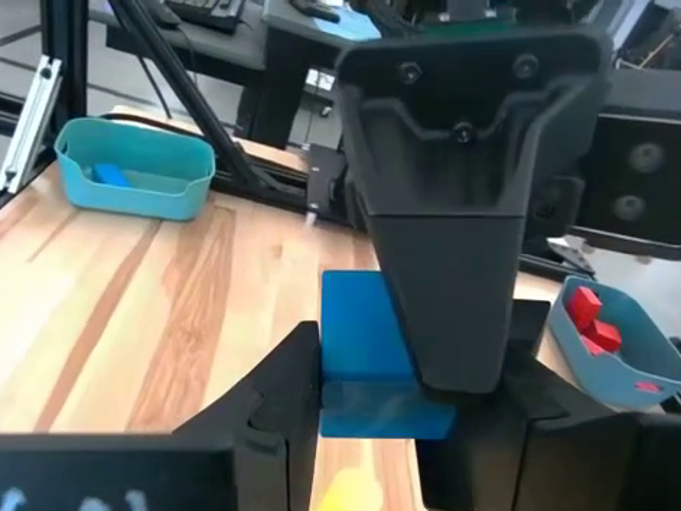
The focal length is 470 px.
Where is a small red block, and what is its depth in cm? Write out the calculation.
Pixel: (602, 332)
Edge pixels: (591, 325), (620, 346)
Size in pixels = √((620 − 591)² + (346 − 325)²) = 36 px
Real size ≈ 4.2 cm
Depth = focal length × real size ÷ size in pixels = 470 × 4.2 ÷ 36 = 54.8 cm
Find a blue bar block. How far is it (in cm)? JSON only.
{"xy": [377, 406], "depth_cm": 9.7}
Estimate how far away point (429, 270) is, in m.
0.088
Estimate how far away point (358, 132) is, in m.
0.107
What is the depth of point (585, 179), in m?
0.148
